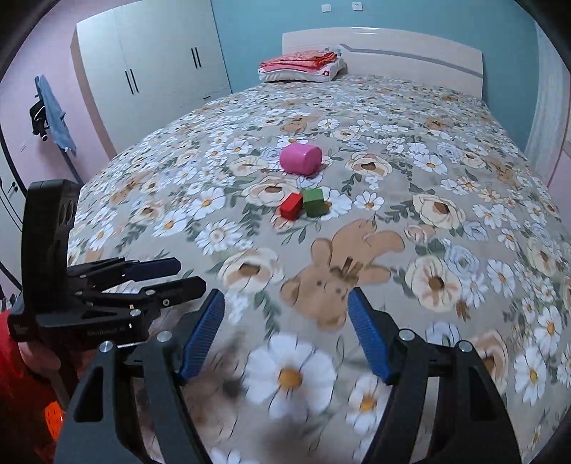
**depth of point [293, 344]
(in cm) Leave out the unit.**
18.1

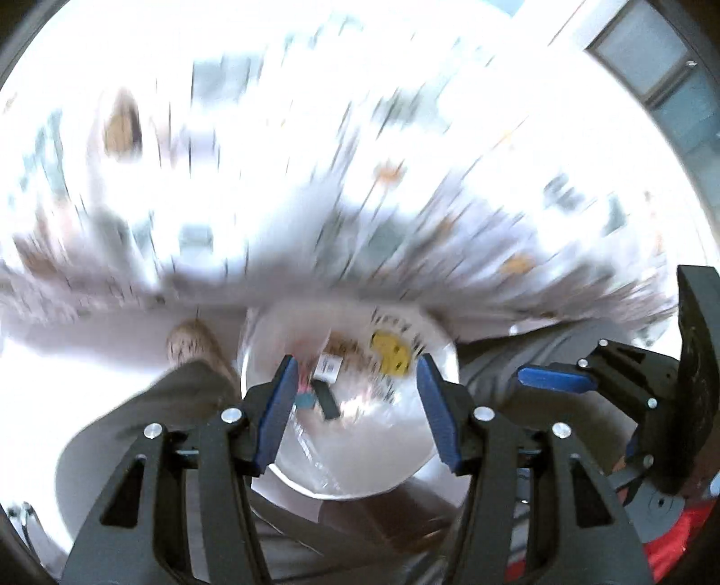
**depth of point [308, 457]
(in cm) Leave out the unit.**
28.4

